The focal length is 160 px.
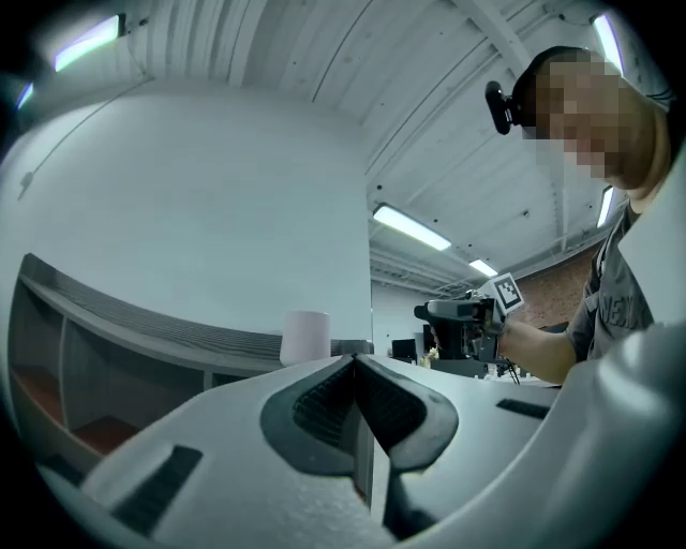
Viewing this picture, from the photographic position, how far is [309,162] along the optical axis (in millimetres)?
591

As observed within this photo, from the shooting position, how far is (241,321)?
1.037 feet

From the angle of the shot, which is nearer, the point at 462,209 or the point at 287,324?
the point at 287,324

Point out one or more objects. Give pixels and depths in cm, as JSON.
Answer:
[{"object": "cup", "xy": [306, 336], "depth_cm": 24.5}]

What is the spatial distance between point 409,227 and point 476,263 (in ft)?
6.30

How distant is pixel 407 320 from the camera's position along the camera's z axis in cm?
415.7

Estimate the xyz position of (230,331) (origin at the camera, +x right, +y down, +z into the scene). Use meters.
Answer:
(-0.242, 0.123, 0.292)

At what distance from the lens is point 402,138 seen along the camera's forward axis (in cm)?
117.5

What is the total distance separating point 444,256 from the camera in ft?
9.99

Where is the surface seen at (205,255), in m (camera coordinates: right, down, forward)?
(-0.338, -0.045, 0.319)

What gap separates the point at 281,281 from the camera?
0.39 m

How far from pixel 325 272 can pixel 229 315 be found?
0.26m

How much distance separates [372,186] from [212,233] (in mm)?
1756

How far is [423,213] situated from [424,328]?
10.954 feet

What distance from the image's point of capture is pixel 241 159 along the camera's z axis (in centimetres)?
45.0

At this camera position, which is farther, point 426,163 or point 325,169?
point 426,163

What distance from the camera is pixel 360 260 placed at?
524 mm

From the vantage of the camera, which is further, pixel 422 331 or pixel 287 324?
pixel 422 331
